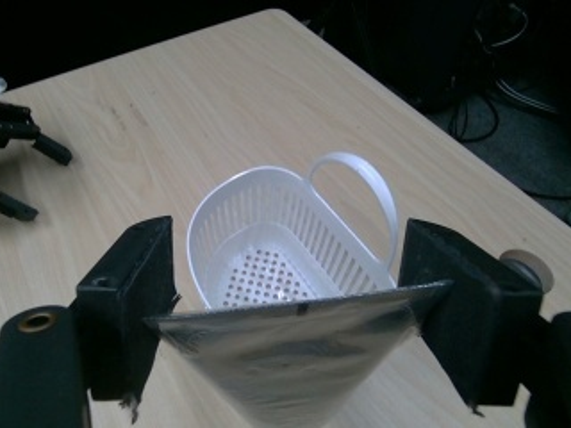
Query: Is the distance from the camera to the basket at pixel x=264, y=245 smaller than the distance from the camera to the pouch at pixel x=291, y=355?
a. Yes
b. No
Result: b. No
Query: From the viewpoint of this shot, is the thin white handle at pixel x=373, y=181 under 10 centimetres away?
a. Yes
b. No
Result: b. No
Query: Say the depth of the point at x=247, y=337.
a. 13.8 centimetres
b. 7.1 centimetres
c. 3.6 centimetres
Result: b. 7.1 centimetres
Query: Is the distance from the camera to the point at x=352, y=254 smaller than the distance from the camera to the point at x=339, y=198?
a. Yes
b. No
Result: a. Yes
